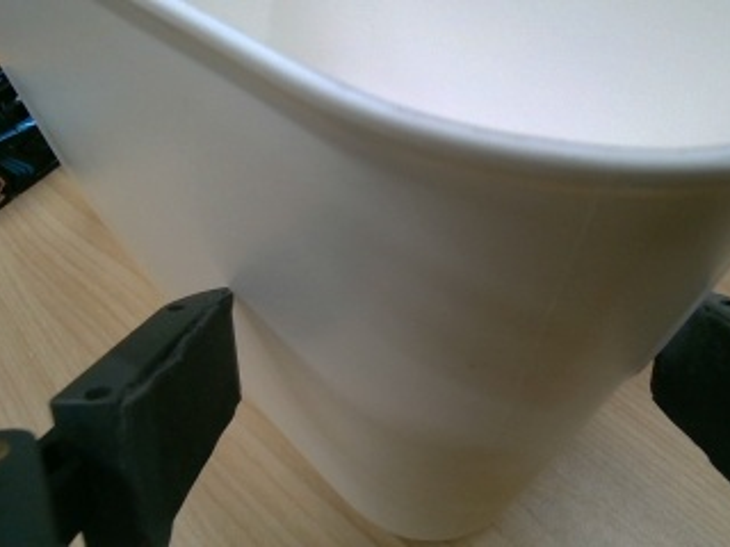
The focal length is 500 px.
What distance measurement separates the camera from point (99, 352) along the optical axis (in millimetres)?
199

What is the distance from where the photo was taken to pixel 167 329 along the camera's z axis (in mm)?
79

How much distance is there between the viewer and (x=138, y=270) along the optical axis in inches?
8.89

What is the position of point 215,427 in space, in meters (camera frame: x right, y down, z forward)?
(-0.025, 0.026, 0.086)

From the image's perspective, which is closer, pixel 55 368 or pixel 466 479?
pixel 466 479

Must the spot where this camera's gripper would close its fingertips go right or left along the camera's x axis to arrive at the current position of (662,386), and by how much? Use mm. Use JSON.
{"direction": "right", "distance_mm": 37}

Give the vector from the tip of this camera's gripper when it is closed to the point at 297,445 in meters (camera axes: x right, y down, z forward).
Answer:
(-0.039, 0.051, 0.056)

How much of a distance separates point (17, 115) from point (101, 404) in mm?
260

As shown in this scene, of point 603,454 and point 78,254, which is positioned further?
point 78,254

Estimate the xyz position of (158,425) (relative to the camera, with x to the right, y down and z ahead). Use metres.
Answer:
(-0.027, 0.020, 0.068)

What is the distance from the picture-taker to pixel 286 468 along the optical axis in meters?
0.169

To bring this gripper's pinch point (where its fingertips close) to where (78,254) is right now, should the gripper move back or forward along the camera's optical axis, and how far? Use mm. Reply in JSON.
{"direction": "forward", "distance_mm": 120}

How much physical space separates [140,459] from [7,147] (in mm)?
247

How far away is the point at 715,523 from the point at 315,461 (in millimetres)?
134

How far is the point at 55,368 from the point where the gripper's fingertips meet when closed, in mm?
159

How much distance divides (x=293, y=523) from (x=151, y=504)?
10.5 centimetres

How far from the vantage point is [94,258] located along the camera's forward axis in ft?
0.756

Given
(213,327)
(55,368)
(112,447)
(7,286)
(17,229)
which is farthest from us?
(17,229)

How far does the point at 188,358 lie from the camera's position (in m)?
0.076

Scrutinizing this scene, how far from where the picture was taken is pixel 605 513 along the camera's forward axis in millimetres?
158

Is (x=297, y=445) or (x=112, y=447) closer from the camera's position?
(x=112, y=447)

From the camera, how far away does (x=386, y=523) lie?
0.465 feet

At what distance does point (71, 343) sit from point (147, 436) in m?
0.161

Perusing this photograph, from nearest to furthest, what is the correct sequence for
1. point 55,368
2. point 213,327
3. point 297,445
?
point 213,327 → point 297,445 → point 55,368

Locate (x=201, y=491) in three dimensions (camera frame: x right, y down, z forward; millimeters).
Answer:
(-53, 71, 165)

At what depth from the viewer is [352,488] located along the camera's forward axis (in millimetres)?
137
